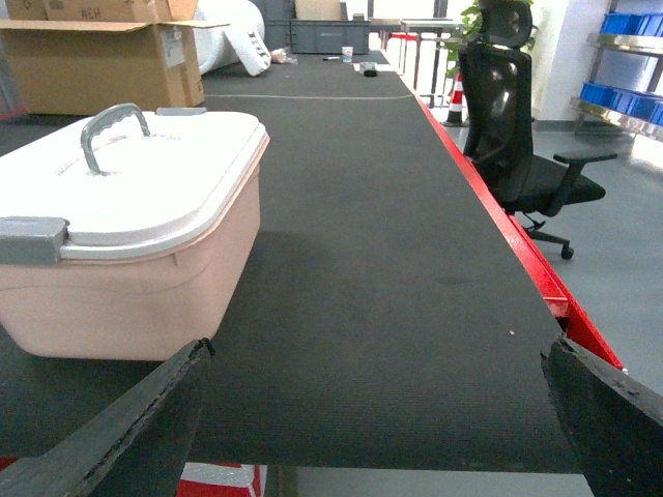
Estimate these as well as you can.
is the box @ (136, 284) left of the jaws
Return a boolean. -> True
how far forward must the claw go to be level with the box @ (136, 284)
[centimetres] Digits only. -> 18.2
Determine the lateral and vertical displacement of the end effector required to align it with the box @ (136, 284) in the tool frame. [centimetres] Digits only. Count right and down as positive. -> -16.3, 10.3
